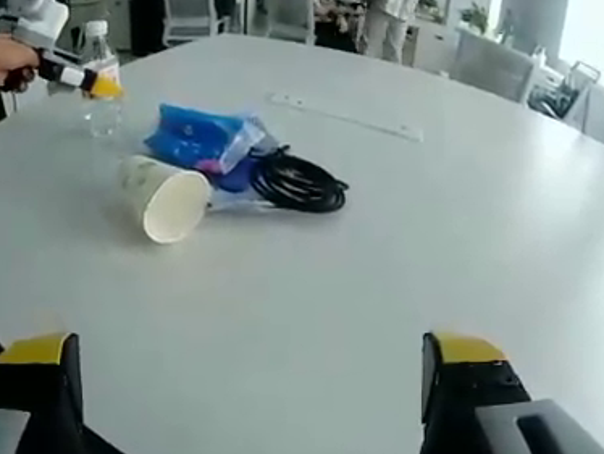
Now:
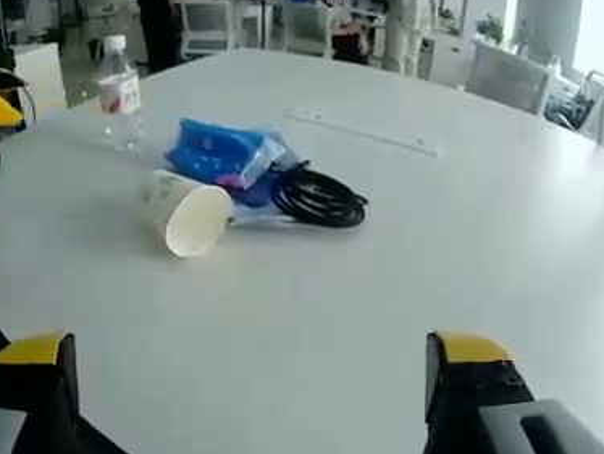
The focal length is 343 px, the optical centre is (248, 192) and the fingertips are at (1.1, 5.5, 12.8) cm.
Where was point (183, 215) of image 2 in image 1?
[161, 201]
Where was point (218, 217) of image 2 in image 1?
[197, 202]
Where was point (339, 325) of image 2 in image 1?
[321, 312]
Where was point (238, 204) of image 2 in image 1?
[217, 189]
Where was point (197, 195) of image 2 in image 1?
[176, 180]
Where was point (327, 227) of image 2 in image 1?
[306, 211]
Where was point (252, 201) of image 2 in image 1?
[231, 186]
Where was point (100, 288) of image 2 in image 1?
[81, 277]
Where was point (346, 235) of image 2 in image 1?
[326, 220]
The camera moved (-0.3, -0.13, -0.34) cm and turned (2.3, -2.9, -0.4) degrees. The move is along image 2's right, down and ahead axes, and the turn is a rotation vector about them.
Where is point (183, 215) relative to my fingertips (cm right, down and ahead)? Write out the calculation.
In image 1: (161, 201)
Lens distortion: small
Corrected for the turn = (161, 201) rotated by (-2.3, 2.9, 0.4) degrees = (179, 214)
Shift in x = 179 - 183 = -4 px, too small to triangulate
Depth ≈ 30.4 cm
Right of the camera ≈ -5.9 cm
Down from the camera ≈ 2.1 cm
Offset = (right, down, depth) - fingertips = (-5.9, 2.1, 30.4) - (1.1, 5.5, 12.8) = (-7.0, -3.4, 17.6) cm
Would the fingertips close on that exact spot? no
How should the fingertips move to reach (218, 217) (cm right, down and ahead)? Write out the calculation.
In image 1: (197, 202)
Lens distortion: small
Corrected for the turn = (197, 202) rotated by (-2.3, 2.9, 0.4) degrees = (214, 215)
Shift in x = 214 - 218 = -4 px, too small to triangulate
Depth ≈ 33.3 cm
Right of the camera = (x - centre x) * depth / focal length = (218 - 248) * 33.3 / 343 = -2.9 cm
Down from the camera = (y - centre y) * depth / focal length = (217 - 192) * 33.3 / 343 = 2.4 cm
Offset = (right, down, depth) - fingertips = (-2.9, 2.4, 33.3) - (1.1, 5.5, 12.8) = (-4.0, -3.1, 20.5) cm
Would the fingertips close on that exact spot? no
